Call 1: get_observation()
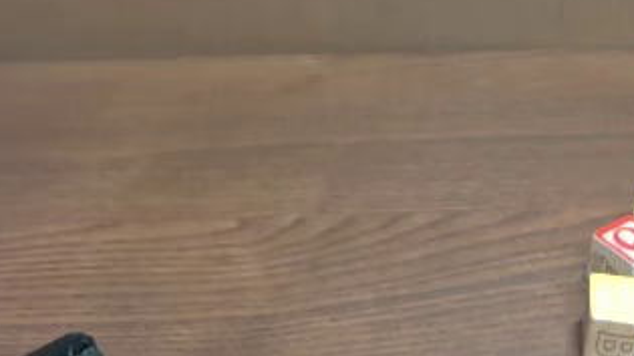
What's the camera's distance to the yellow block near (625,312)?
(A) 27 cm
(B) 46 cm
A
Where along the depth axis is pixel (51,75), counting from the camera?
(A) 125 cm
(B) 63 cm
B
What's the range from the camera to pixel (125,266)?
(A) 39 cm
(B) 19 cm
A
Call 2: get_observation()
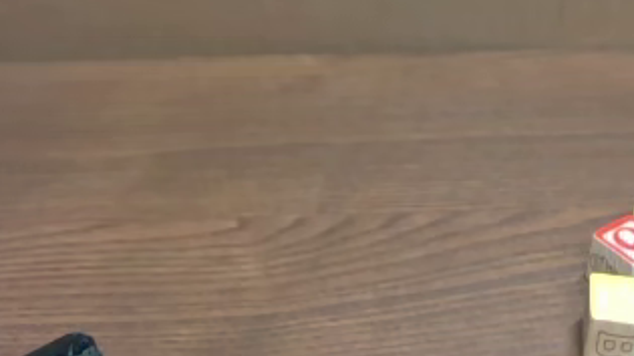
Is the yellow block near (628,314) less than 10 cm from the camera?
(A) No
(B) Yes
A
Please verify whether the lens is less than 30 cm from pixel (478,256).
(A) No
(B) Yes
A
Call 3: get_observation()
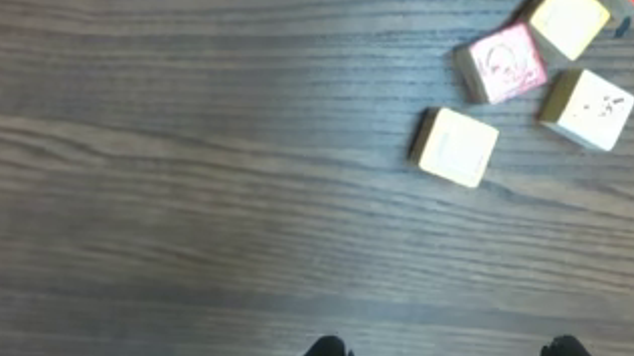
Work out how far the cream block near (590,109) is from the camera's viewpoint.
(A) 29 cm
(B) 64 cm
A
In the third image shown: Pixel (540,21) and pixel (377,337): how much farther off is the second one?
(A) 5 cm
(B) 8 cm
A
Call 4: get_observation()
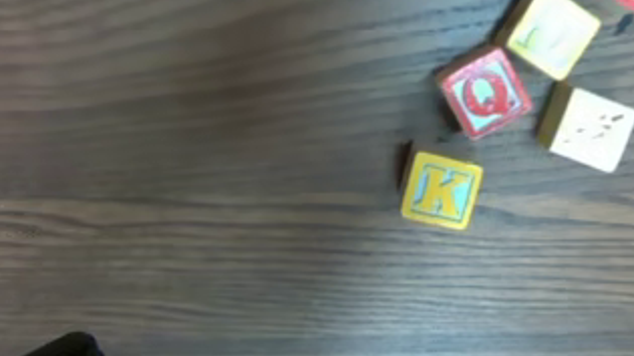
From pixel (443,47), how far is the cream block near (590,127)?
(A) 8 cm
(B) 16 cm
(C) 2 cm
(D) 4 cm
A
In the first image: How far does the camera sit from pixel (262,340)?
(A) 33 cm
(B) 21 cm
A
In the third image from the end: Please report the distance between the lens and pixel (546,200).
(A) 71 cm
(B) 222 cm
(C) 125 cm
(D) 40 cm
D
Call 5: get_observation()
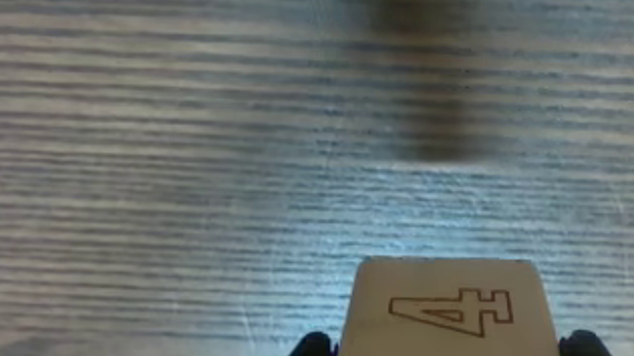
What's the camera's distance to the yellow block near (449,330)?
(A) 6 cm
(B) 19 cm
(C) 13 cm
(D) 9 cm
D
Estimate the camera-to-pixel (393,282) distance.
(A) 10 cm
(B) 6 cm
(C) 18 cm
A
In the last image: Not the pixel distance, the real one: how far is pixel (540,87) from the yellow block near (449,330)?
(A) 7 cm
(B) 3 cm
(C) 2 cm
A
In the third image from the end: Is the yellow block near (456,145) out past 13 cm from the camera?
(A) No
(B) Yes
B
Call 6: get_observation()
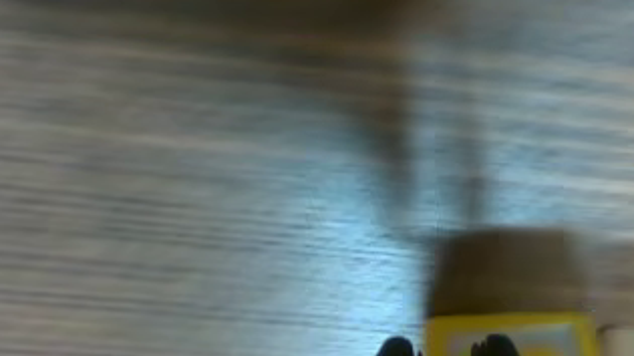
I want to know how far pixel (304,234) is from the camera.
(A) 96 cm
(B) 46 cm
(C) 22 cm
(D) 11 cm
D
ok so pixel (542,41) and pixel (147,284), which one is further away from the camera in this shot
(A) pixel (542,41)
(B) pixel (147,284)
B
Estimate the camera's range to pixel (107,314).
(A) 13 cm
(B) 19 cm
A
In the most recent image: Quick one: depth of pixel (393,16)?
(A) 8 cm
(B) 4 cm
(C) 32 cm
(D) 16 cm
A
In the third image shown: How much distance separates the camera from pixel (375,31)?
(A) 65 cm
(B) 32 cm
B
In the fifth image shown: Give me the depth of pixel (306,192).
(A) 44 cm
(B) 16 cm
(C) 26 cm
B
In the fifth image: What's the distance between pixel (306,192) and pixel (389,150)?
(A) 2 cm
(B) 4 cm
A
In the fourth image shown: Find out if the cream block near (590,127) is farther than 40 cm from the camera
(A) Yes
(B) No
B
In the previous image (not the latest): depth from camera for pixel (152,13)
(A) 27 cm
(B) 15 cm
B
